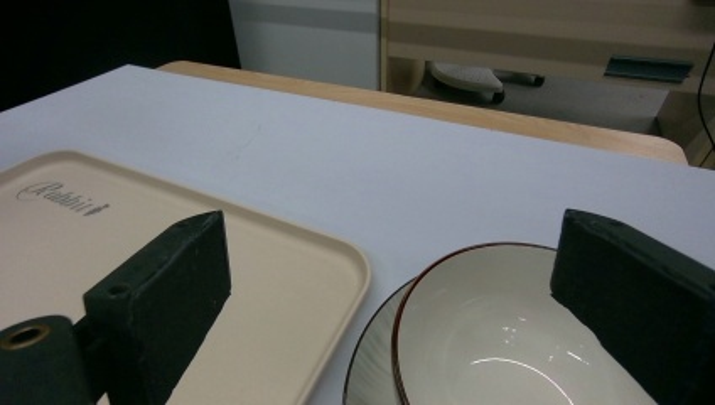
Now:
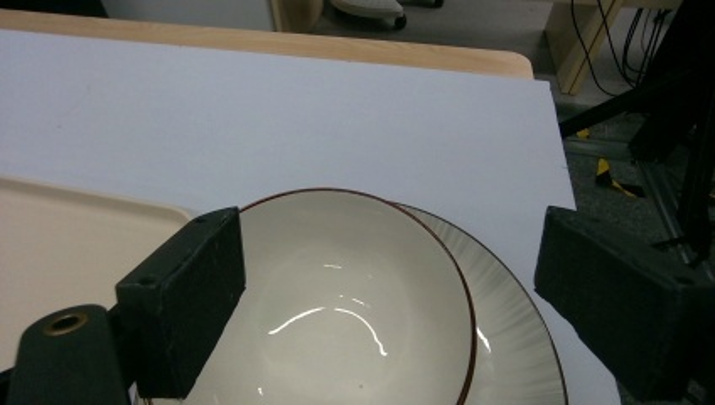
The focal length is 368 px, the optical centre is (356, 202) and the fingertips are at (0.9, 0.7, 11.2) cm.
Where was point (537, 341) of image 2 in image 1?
out of view
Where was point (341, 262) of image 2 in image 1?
[527, 315]
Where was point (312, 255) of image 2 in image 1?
[499, 307]
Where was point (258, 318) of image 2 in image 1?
[446, 355]
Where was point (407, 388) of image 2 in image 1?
out of view
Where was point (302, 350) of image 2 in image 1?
[483, 396]
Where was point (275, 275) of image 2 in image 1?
[462, 322]
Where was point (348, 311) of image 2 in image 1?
[526, 365]
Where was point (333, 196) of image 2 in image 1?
[528, 251]
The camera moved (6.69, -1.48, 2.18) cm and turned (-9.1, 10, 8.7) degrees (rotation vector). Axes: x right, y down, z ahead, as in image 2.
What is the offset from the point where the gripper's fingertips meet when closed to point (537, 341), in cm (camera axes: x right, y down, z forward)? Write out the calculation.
Match in image 1: out of view, so can't triangulate
Depth by eye ≈ 17.2 cm
Right of the camera = (x - centre x) * depth / focal length = (537 - 356) * 17.2 / 368 = 8.5 cm
Down from the camera = (y - centre y) * depth / focal length = (341 - 202) * 17.2 / 368 = 6.5 cm
Offset = (right, down, depth) - fingertips = (8.5, 6.5, 17.2) - (0.9, 0.7, 11.2) = (7.6, 5.8, 6.0) cm
Between the fingers? no
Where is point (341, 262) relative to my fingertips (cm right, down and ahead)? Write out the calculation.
Match in image 1: (527, 315)
Lens distortion: small
Without the rotation = (527, 315) rotated by (9.1, -10, -8.7) degrees = (460, 229)
Shift in x = 460 - 341 = 119 px
Pixels from centre = 460 - 356 = 104 px
Depth = (focal length * move right - pixels from centre * move ahead) / shift = (368 * 6.69 - 104 * 2.18) / 119 = (2461.92 - 226.72) / 119 = 2235.2 / 119 = 18.8 cm
Right of the camera = (x - centre x) * depth / focal length = (341 - 356) * 18.8 / 368 = -0.8 cm
Down from the camera = (y - centre y) * depth / focal length = (262 - 202) * 18.8 / 368 = 3.1 cm
Offset = (right, down, depth) - fingertips = (-0.8, 3.1, 18.8) - (0.9, 0.7, 11.2) = (-1.7, 2.4, 7.6) cm
Between the fingers? no
